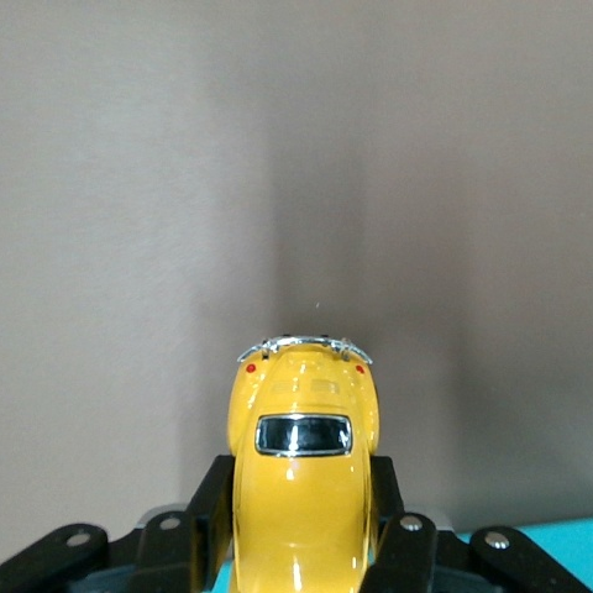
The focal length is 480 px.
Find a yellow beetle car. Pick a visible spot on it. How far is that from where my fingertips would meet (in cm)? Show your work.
Where the fingertips would meet: pixel (302, 482), depth ~ 16.4 cm
Yellow beetle car: pixel (302, 420), depth ~ 12.9 cm
Forward = object depth - fingertip depth = 12.9 - 16.4 = -3.5 cm
Right of the fingertips ~ 0.2 cm
Down from the fingertips ~ -3.0 cm
Distance = sqrt(forward**2 + right**2 + down**2) = sqrt((-3.5)**2 + 0.2**2 + (-3.0)**2) = 4.6 cm
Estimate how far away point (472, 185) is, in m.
0.268
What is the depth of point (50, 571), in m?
0.097
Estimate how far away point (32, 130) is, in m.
0.228
